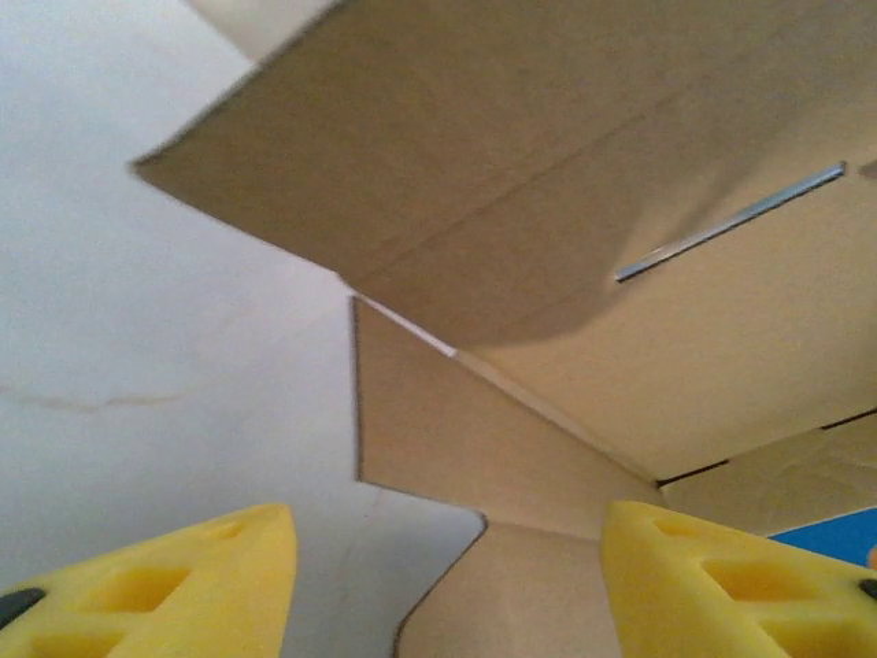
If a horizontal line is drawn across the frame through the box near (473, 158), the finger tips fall below it.
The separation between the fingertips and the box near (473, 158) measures 63 mm.
